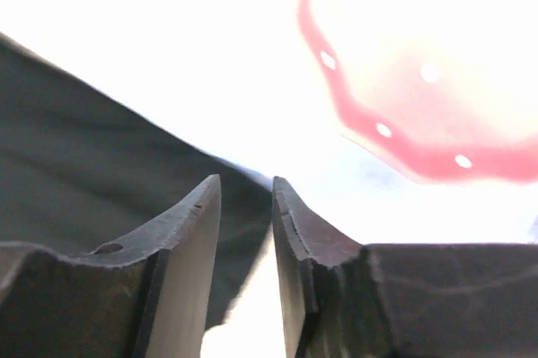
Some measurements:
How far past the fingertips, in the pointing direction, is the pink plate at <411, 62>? 5.0 cm
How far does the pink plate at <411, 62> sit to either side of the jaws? right by 7.5 cm
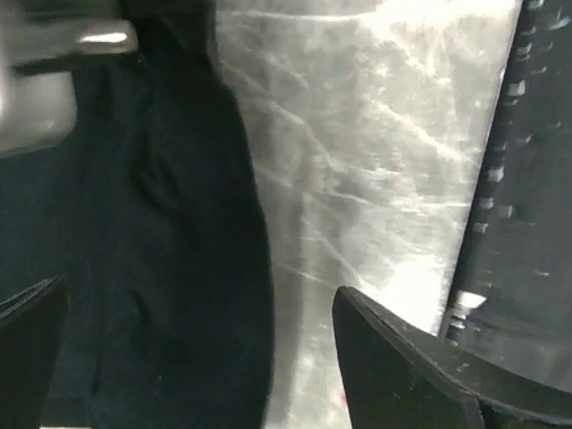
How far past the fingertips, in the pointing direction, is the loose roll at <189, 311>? 3.9 cm
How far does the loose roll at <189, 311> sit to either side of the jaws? left by 0.8 cm
